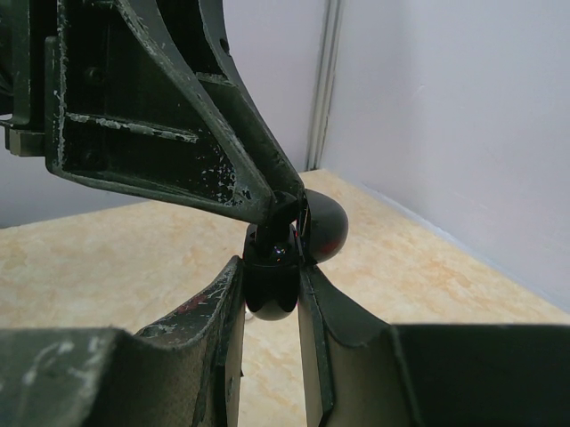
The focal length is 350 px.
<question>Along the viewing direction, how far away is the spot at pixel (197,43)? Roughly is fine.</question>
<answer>14 centimetres.</answer>
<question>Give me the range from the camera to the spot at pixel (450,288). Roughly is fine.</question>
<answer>55 centimetres.</answer>
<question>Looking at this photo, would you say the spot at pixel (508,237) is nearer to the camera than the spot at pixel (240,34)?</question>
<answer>Yes.</answer>
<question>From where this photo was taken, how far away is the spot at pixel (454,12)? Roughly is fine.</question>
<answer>58 centimetres.</answer>
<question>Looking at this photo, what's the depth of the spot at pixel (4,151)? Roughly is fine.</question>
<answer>58 centimetres.</answer>
